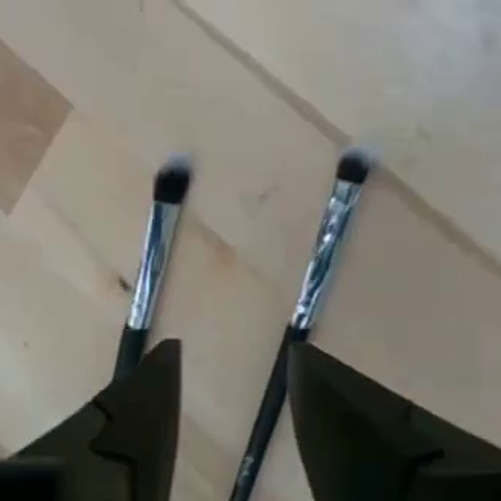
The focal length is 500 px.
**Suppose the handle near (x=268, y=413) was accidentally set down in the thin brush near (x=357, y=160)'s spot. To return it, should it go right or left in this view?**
left

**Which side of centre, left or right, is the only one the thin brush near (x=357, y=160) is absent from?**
left

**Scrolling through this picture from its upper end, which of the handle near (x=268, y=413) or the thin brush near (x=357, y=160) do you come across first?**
the thin brush

